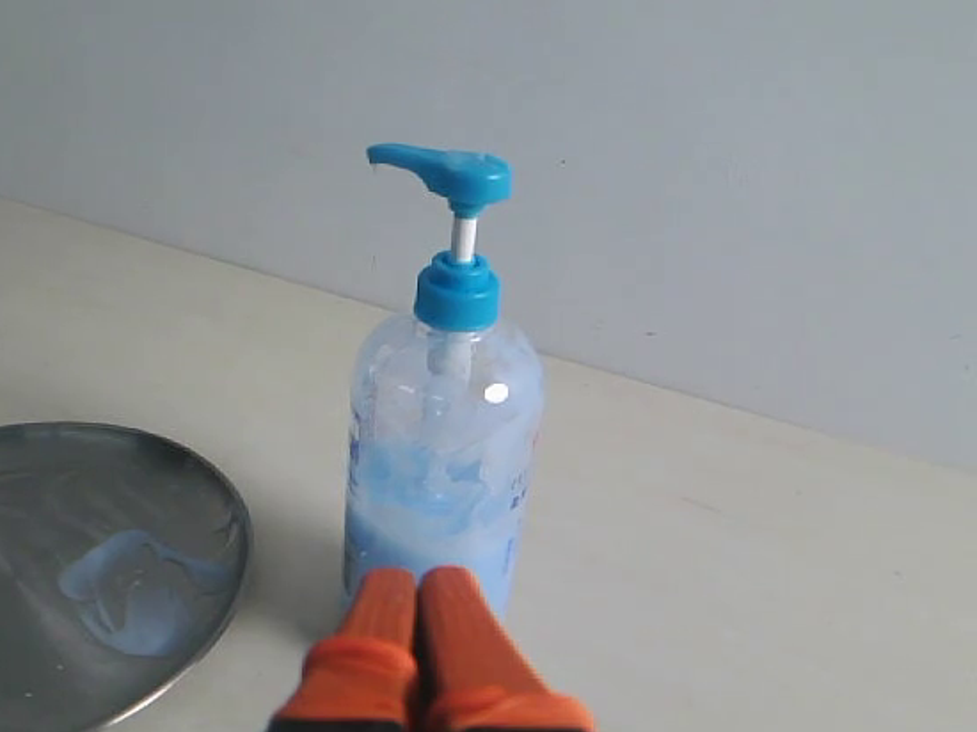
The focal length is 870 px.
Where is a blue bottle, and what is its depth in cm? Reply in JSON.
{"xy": [443, 446], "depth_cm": 36.7}
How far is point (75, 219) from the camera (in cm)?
92.7
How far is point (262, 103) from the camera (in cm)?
75.5
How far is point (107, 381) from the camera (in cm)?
67.1
